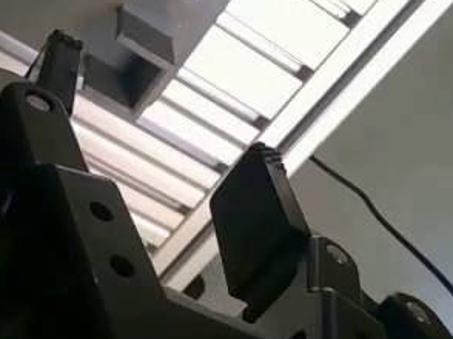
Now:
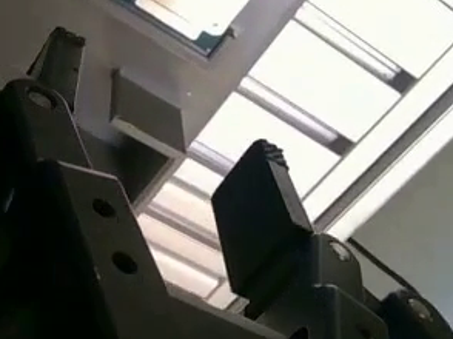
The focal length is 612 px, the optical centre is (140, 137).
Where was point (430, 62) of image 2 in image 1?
[371, 1]
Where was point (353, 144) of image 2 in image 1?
[312, 71]
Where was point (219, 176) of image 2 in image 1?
[203, 98]
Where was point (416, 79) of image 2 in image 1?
[361, 16]
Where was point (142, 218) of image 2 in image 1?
[141, 134]
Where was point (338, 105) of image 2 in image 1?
[299, 39]
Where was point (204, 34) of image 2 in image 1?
out of view
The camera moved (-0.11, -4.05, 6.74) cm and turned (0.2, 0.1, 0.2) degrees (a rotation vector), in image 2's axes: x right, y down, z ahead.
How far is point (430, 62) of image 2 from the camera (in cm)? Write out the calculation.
Same point in image 1: (371, 1)
Lens distortion: small
Without the rotation = (371, 1) rotated by (-0.2, -0.1, -0.2) degrees = (369, 3)
Disparity in x = 369 - 430 = -61 px
Pixels from centre = 369 - 140 = 229 px
Depth = (focal length · move right - pixels from centre · move ahead) / disparity = (612 · (-0.11) - 229 · 6.74) / (-61) = (-67.32 - 1543.46) / (-61) = -1610.78 / (-61) = 26.4 cm
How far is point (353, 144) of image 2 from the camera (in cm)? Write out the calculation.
Same point in image 1: (312, 71)
Lens distortion: small
Without the rotation = (312, 71) rotated by (-0.2, -0.1, -0.2) degrees = (311, 73)
Disparity in y = 73 - 144 = -71 px
Pixels from centre = 73 - 137 = -64 px
Depth = (focal length · move down - pixels from centre · move ahead) / disparity = (612 · (-4.05) - (-64) · 6.74) / (-71) = (-2478.6 - (-431.36)) / (-71) = -2047.24 / (-71) = 28.8 cm
